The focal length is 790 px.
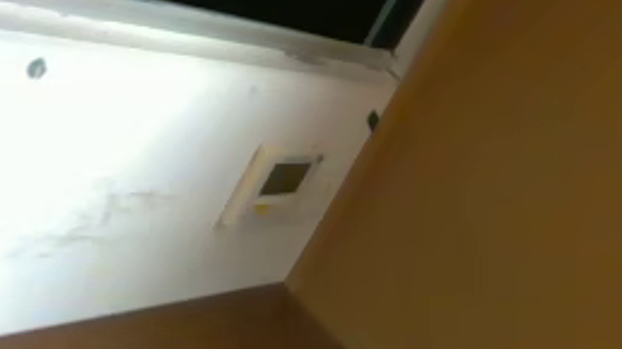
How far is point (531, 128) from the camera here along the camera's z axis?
3.263 ft

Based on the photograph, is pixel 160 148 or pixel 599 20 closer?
pixel 160 148

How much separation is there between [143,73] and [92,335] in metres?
0.350

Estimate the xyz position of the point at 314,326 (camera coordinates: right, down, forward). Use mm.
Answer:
(6, 233, 1186)

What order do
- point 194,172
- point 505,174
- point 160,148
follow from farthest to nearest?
point 505,174, point 194,172, point 160,148

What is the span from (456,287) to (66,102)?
0.588m

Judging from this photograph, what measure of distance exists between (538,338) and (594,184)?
21.3cm

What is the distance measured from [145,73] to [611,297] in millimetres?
604

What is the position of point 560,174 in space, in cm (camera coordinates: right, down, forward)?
(31.3, 0.1, 97.2)

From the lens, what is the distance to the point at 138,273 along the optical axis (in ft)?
3.156

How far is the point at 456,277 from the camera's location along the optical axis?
1065 millimetres

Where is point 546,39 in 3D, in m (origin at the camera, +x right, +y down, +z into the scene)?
(0.295, -0.168, 0.982)

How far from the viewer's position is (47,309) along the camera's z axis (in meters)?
0.884

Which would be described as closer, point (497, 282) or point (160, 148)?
point (160, 148)

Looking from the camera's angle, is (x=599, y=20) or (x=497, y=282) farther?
(x=497, y=282)

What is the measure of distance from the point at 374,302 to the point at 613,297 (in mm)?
352

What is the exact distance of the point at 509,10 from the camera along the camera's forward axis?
101.3cm

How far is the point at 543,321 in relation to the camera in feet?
3.242

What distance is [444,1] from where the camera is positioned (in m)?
1.072

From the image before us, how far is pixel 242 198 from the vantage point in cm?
101.1

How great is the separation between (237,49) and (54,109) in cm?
21.1

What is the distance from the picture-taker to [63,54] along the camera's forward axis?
26.96 inches

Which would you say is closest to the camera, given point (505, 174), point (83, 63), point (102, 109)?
point (83, 63)
